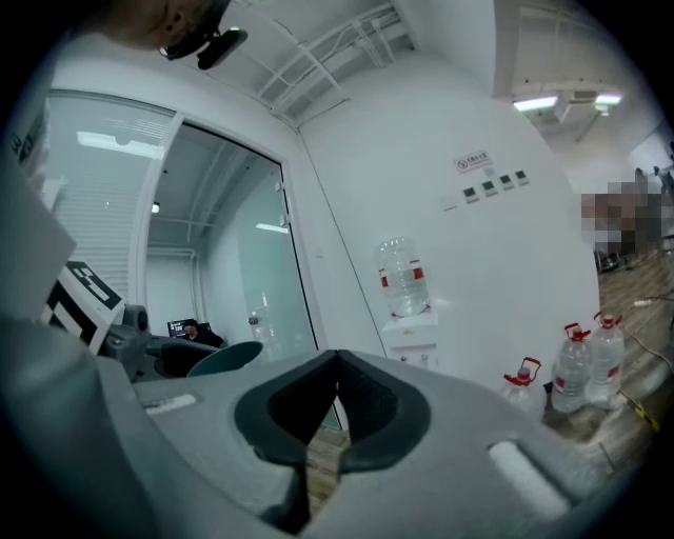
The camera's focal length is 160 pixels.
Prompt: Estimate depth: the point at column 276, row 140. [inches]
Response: I'd estimate 52.1in.

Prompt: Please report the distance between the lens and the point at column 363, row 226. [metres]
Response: 1.207m, roughly.

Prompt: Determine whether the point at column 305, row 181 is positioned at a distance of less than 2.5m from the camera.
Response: Yep.

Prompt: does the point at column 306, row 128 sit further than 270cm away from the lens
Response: Nope.

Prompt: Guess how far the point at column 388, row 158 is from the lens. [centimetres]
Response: Approximately 108.2cm.

